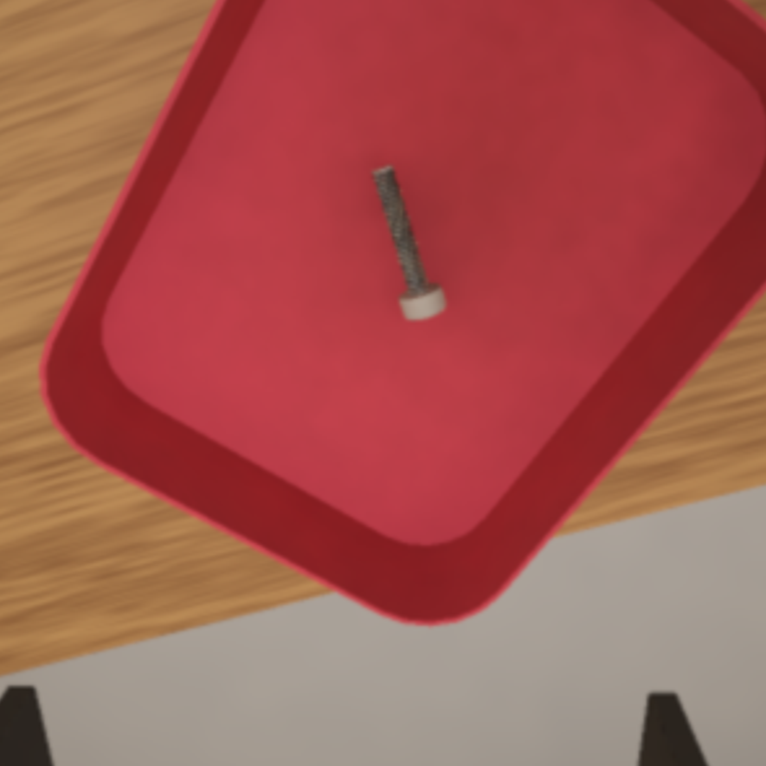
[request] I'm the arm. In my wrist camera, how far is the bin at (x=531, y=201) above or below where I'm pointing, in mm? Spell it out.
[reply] Up by thirty millimetres.
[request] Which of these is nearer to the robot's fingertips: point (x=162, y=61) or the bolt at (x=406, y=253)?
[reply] The bolt at (x=406, y=253).
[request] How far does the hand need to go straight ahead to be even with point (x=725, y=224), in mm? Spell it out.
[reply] Three hundred seventeen millimetres.
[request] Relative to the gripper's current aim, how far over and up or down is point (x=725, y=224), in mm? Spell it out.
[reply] Right by one hundred sixty-nine millimetres, up by nineteen millimetres.
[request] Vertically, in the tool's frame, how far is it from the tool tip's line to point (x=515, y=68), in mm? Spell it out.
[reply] Up by ninety-two millimetres.
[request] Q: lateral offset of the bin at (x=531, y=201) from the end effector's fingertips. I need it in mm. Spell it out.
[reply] Right by sixty-nine millimetres.
